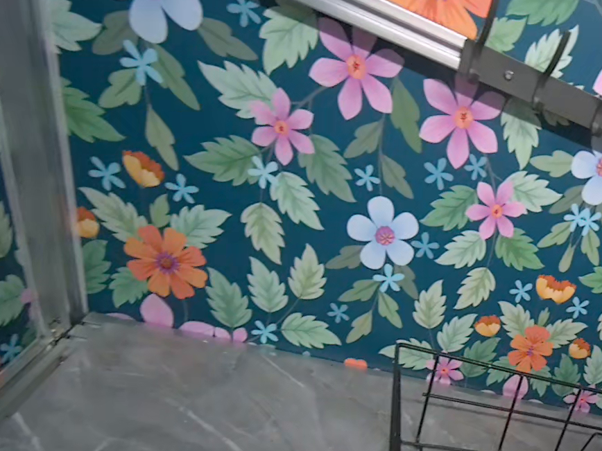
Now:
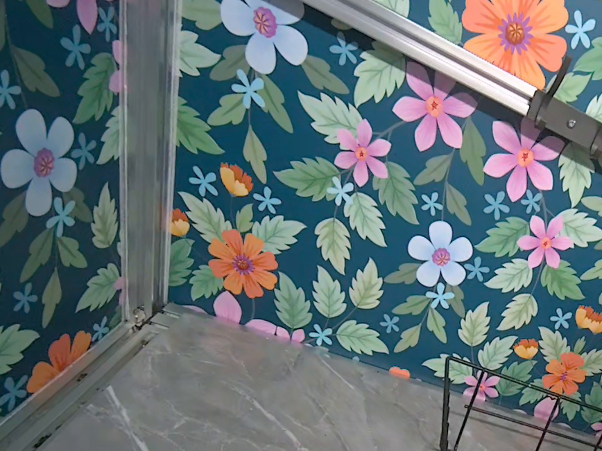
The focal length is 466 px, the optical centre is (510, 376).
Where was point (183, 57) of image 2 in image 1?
[57, 29]
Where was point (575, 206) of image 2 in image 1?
[523, 167]
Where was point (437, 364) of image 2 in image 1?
[393, 351]
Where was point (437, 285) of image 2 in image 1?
[385, 266]
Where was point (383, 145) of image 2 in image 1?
[305, 116]
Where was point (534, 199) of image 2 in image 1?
[478, 163]
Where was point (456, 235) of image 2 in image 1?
[399, 210]
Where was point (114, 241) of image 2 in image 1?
[10, 249]
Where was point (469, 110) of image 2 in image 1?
[395, 69]
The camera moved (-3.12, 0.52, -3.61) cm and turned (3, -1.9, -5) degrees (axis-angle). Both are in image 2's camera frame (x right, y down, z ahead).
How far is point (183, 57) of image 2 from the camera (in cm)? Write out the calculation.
In image 1: (57, 29)
Lens distortion: small, but non-square pixels can throw off triangulation
Depth ≈ 51.6 cm
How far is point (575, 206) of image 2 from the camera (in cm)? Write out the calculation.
In image 1: (523, 167)
Lens distortion: small, but non-square pixels can throw off triangulation
Depth ≈ 63.7 cm
